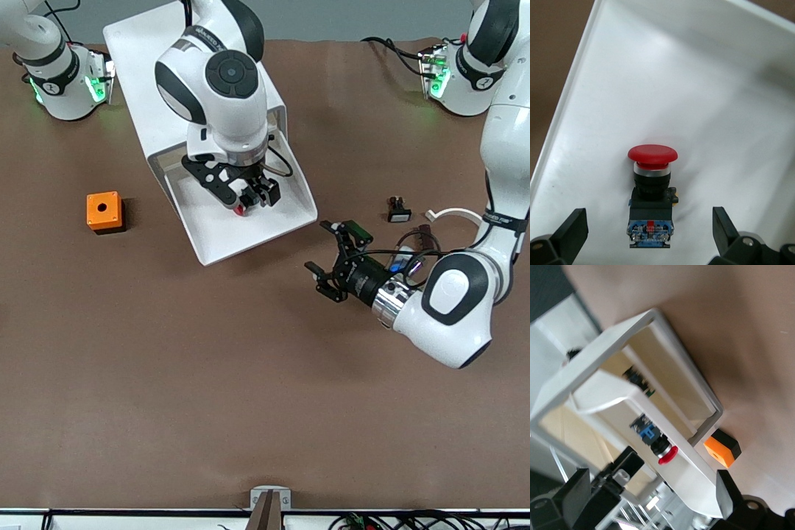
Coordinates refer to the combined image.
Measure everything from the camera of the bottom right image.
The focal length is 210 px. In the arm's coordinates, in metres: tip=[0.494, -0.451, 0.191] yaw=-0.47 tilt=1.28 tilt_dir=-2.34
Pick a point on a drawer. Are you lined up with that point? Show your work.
Drawer: at (682, 447)
Spot straight below the gripper: (793, 325)
Error right in the image ≈ -0.003 m
Error up in the image ≈ -0.090 m
Image right, in the arm's axes = (cos(yaw), sin(yaw)) = (cos(-0.47), sin(-0.47)) = (0.892, -0.453)
Image up, in the arm's axes = (-sin(yaw), cos(yaw)) = (0.453, 0.892)
Move = error right × image right + error up × image up = -0.003 × (0.892, -0.453) + (-0.090) × (0.453, 0.892) = (-0.043, -0.079) m
Goal = tip + move = (0.494, -0.451) + (-0.043, -0.079) = (0.451, -0.530) m
Length of the move = √((-0.043)² + (-0.079)²) = 0.090 m
Lined up (within 0.02 m)? 0.090 ≥ 0.02, so no
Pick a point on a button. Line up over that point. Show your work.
Button: at (658, 443)
Spot straight below the gripper: (793, 325)
Error right in the image ≈ -0.035 m
Error up in the image ≈ -0.150 m
Image right, in the arm's axes = (cos(yaw), sin(yaw)) = (cos(-0.47), sin(-0.47)) = (0.892, -0.453)
Image up, in the arm's axes = (-sin(yaw), cos(yaw)) = (0.453, 0.892)
Move = error right × image right + error up × image up = -0.035 × (0.892, -0.453) + (-0.150) × (0.453, 0.892) = (-0.099, -0.118) m
Goal = tip + move = (0.494, -0.451) + (-0.099, -0.118) = (0.395, -0.569) m
Length of the move = √((-0.099)² + (-0.118)²) = 0.154 m
Lined up before the move (within 0.02 m)? 0.154 ≥ 0.02, so no
